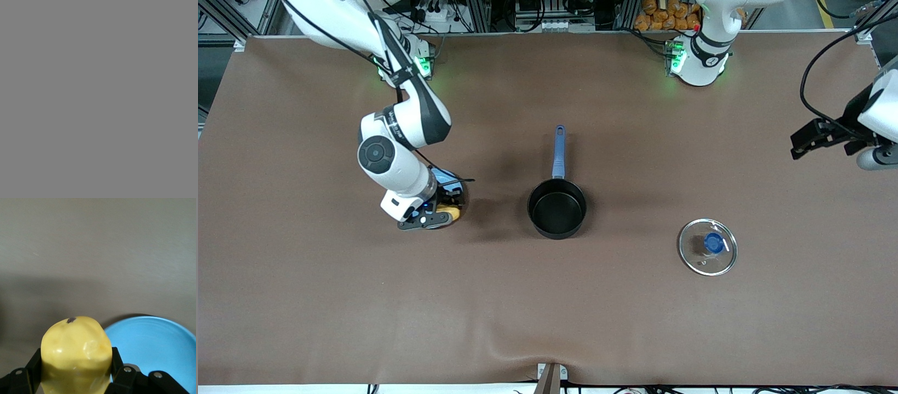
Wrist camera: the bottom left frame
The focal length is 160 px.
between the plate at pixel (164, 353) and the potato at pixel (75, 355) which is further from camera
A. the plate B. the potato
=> A. the plate
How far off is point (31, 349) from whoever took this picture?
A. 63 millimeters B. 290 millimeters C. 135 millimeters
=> B. 290 millimeters
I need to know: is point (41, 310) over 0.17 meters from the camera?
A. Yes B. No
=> A. Yes
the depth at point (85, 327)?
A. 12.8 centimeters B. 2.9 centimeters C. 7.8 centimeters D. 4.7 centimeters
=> A. 12.8 centimeters
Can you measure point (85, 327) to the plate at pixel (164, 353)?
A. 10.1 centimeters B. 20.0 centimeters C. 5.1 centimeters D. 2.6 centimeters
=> B. 20.0 centimeters
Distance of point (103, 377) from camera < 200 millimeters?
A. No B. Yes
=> B. Yes
